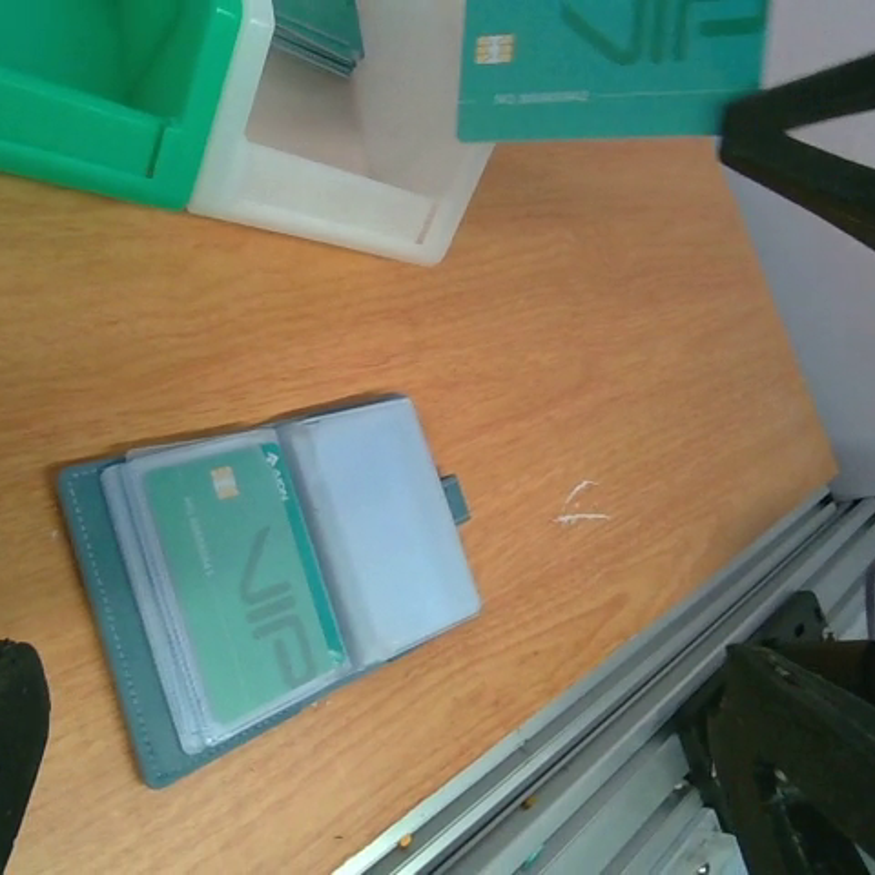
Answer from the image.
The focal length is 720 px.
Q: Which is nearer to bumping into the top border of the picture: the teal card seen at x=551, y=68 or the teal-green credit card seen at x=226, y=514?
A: The teal card
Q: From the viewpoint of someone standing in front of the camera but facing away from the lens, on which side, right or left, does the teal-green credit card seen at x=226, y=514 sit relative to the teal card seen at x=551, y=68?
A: Left
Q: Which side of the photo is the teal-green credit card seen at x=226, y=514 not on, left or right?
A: Right
